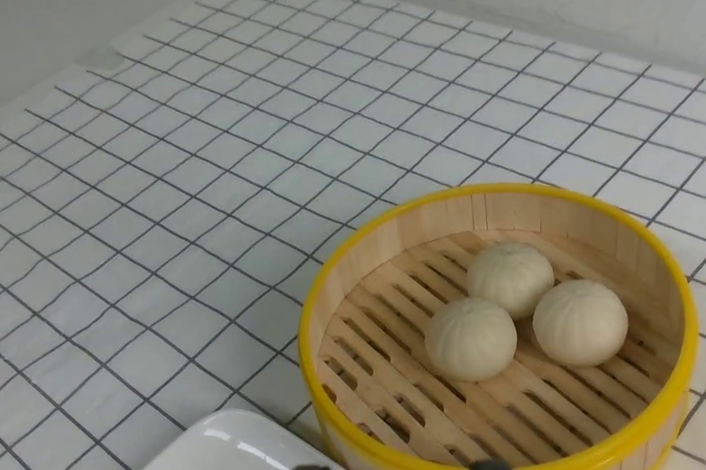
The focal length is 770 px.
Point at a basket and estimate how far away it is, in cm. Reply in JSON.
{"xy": [580, 424], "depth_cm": 41.8}
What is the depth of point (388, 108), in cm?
69.8
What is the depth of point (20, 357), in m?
0.574
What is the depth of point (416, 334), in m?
0.485
